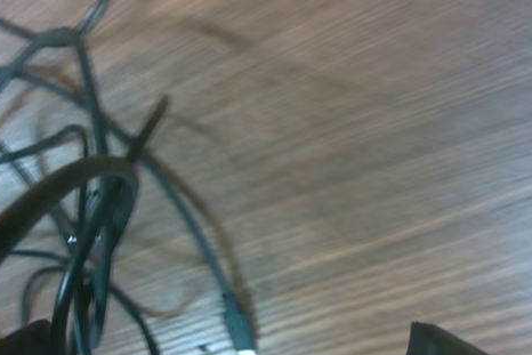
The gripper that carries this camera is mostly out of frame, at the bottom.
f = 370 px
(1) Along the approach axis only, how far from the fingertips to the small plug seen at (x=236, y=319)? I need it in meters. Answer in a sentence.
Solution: The along-axis distance from the fingertips to the small plug seen at (x=236, y=319) works out to 0.069 m.
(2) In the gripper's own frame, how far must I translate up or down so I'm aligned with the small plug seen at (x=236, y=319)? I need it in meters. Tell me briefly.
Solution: Move the gripper 0.054 m down.
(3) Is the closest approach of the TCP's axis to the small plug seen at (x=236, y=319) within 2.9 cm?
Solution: Nope
